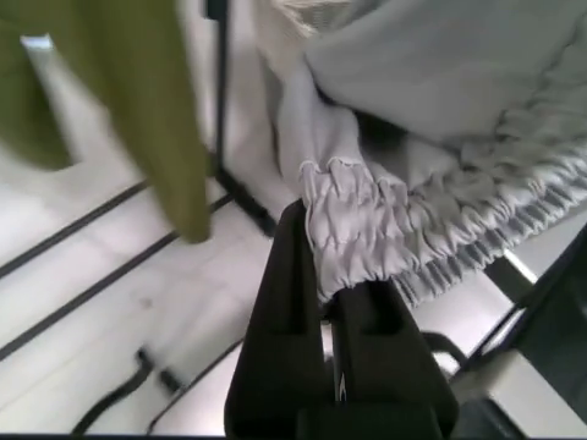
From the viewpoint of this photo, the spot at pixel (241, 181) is 95.6 cm away.
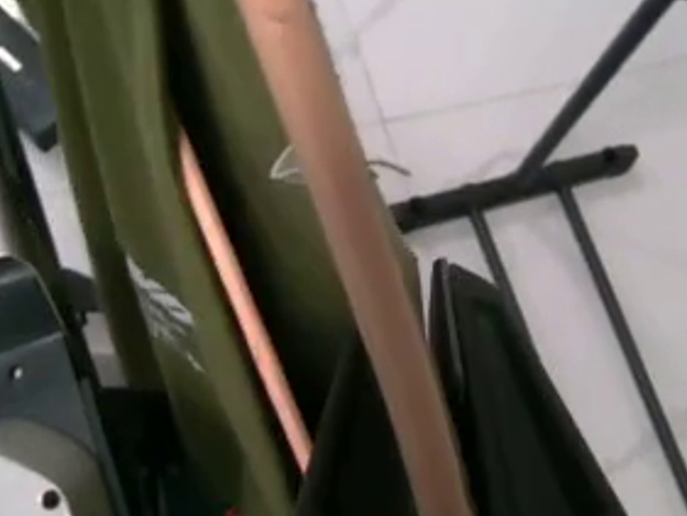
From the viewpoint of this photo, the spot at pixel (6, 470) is 32.1 cm away.
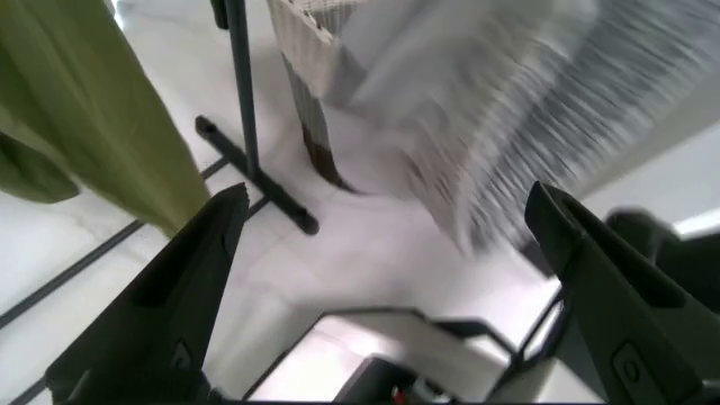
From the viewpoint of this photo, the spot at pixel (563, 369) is 30.6 cm away.
